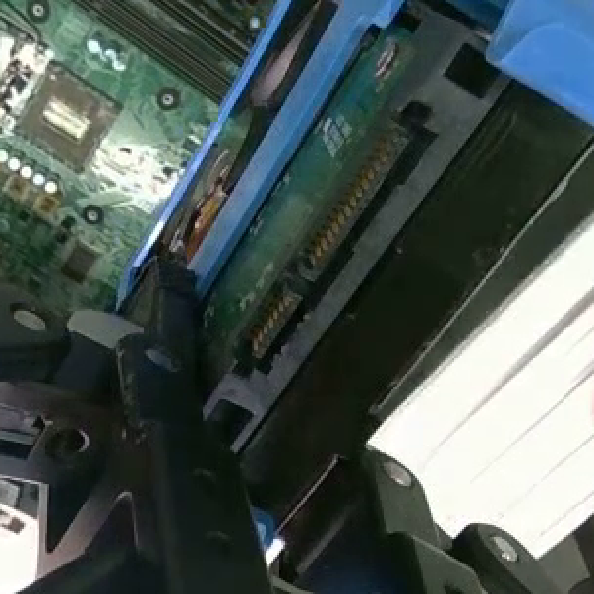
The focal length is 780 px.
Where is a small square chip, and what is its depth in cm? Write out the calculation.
Position in the image: (65, 118)
Edge pixels: (34, 97), (100, 139)
Span in pixels = √((100 − 34)² + (139 − 97)²) = 78 px
Physical span ≈ 3.9 cm
Depth = focal length × physical span / span in pixels = 780 × 3.9 / 78 = 39.0 cm
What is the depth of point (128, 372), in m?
0.117
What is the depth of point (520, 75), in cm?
9.6
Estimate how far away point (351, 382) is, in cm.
12.6
